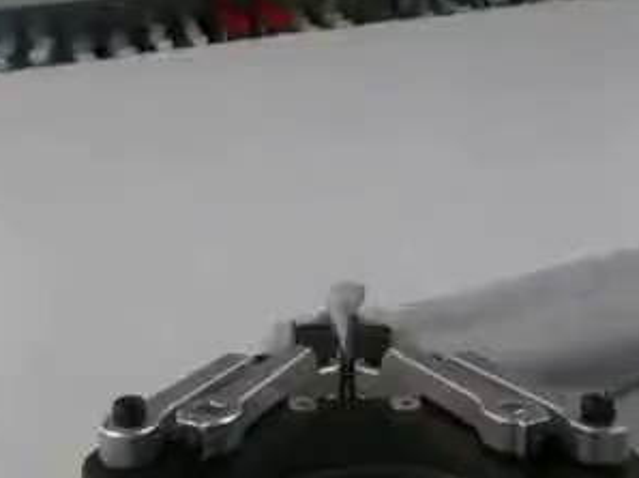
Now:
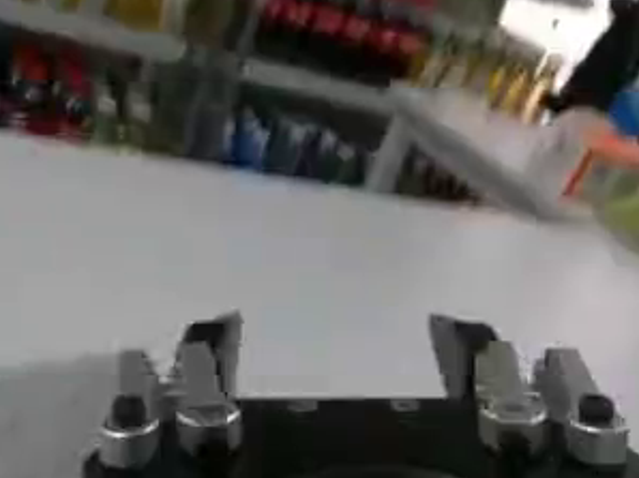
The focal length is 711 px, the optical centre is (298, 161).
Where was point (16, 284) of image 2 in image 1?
[353, 129]
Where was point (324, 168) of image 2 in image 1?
hidden
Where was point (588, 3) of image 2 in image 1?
out of view
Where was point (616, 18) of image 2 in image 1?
out of view
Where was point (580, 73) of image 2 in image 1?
out of view
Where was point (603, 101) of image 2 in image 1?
out of view
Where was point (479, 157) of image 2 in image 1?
out of view
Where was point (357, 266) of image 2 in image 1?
out of view
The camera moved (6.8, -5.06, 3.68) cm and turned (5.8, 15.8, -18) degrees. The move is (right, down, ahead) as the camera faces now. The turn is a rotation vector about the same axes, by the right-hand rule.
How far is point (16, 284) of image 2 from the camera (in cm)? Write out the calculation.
In image 1: (353, 129)
Lens distortion: small
Corrected for the turn = (353, 129) rotated by (-5.8, -15.8, 18) degrees = (154, 188)
Shift in x = 154 - 16 = 138 px
Pixels from centre = 154 - 298 = -144 px
Depth = (focal length * move right - pixels from centre * move ahead) / shift = (711 * 6.8 - (-144) * 3.68) / 138 = (4834.8 - (-529.92)) / 138 = 5364.72 / 138 = 38.9 cm
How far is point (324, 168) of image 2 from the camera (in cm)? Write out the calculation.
In image 1: hidden, so can't triangulate
Estimated depth: about 159.9 cm
